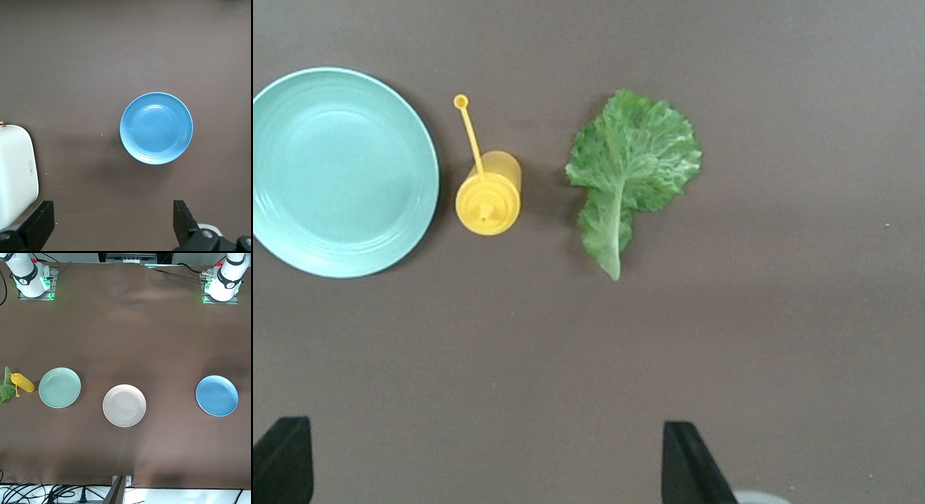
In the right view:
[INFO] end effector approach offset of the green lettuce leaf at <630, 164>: 40.3 cm
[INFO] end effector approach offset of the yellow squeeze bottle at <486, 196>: 27.9 cm
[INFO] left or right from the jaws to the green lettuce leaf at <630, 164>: Right
